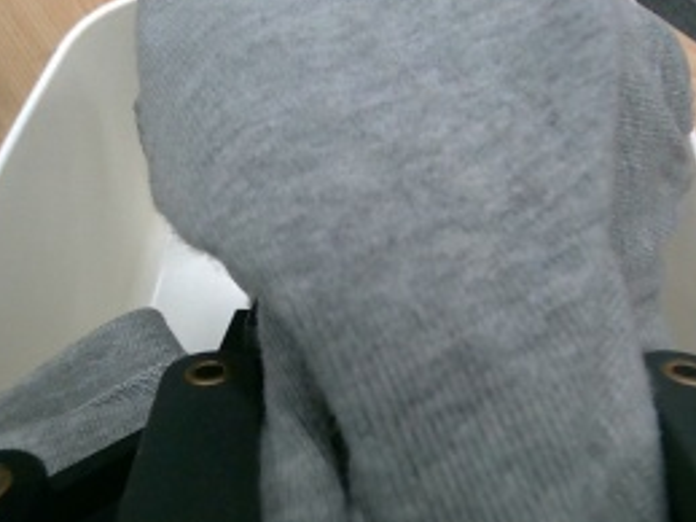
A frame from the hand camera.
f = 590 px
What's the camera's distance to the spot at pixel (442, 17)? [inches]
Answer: It's roughly 2.8 in from the lens.
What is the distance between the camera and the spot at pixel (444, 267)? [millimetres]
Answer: The depth is 62 mm.
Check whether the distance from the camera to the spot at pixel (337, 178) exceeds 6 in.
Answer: no
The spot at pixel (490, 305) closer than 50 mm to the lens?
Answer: no
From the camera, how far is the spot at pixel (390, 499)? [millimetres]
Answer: Around 59 mm.
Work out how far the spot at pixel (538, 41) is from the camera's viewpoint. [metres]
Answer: The spot at pixel (538, 41) sits about 0.068 m away.
